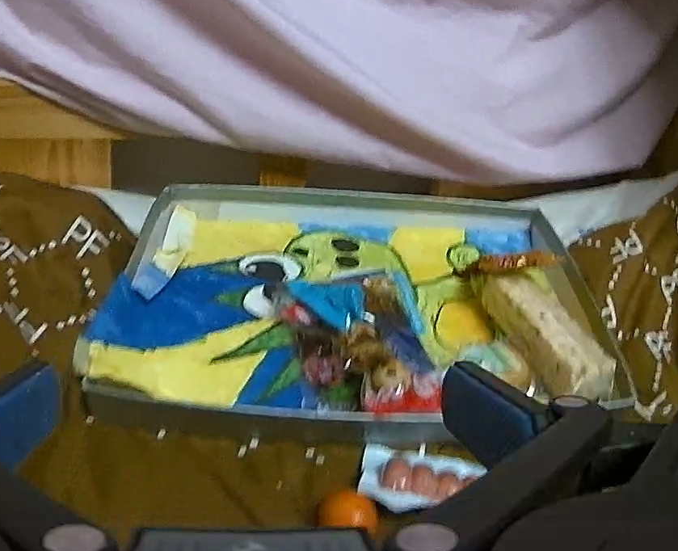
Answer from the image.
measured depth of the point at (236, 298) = 17.8 in
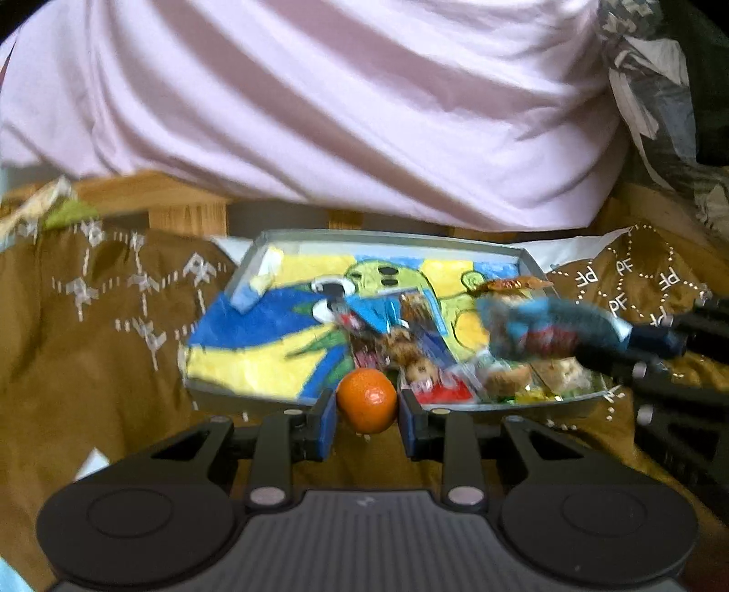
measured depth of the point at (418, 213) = 16.9 in
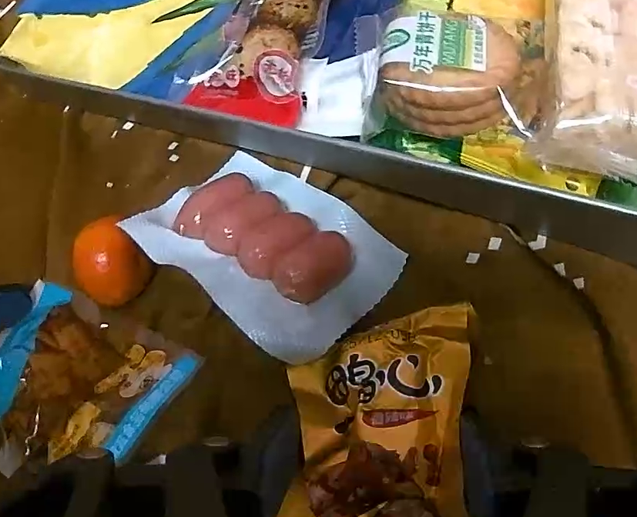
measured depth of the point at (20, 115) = 11.5 in
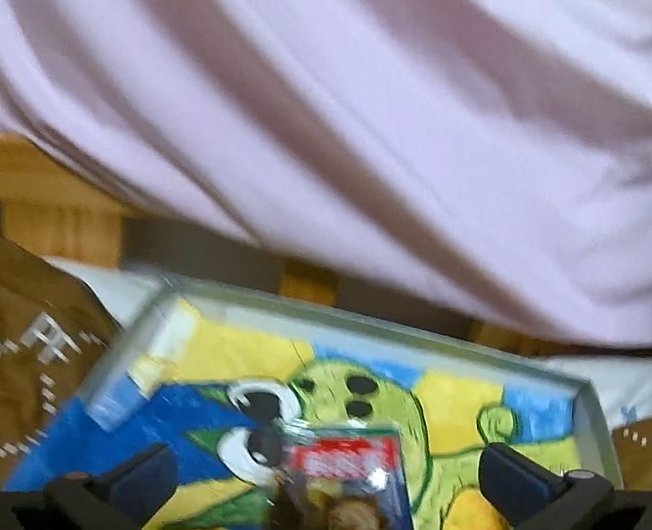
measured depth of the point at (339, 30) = 12.6 in
